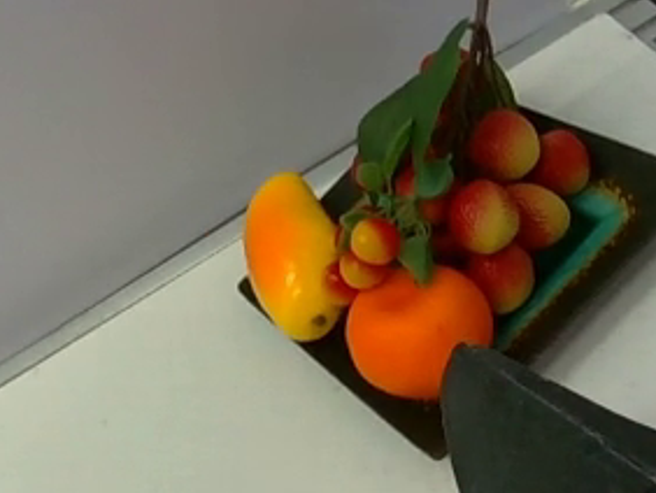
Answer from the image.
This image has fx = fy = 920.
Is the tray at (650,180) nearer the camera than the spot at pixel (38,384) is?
Yes
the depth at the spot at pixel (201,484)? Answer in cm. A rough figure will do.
56 cm
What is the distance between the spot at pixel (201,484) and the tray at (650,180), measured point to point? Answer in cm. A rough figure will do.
31 cm
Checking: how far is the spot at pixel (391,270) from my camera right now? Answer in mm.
500 mm
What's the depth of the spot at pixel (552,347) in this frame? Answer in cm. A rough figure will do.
52 cm
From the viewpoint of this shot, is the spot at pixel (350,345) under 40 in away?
Yes
